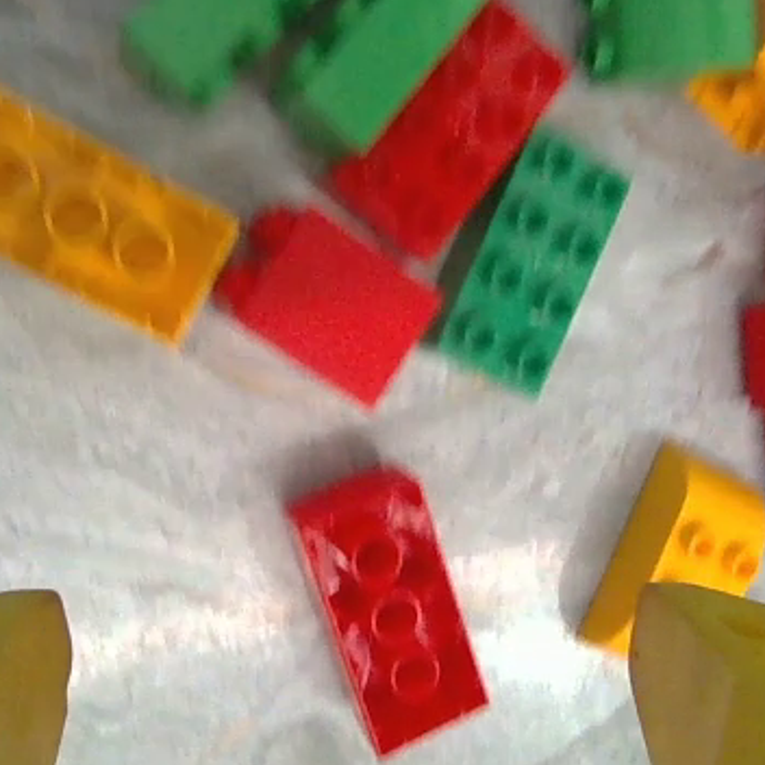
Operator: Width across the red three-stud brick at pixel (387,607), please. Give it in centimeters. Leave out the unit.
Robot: 3.2
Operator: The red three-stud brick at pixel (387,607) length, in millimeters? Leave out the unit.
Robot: 67
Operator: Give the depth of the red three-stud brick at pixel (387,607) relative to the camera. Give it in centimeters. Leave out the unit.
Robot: 21.0
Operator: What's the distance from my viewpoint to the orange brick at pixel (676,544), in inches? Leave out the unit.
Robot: 9.2
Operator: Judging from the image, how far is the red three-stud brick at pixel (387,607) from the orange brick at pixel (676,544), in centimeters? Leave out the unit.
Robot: 8.5
